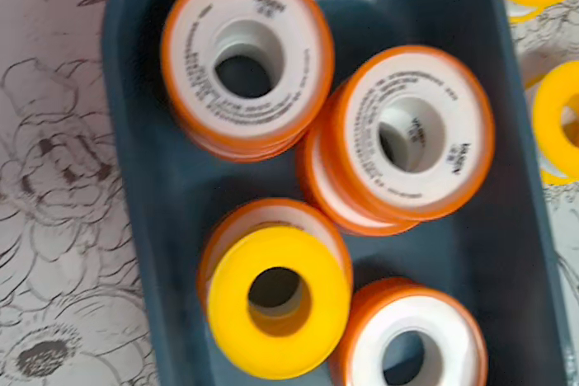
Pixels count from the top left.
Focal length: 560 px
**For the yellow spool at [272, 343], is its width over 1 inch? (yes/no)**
yes

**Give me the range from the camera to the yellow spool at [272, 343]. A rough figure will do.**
roughly 9 inches

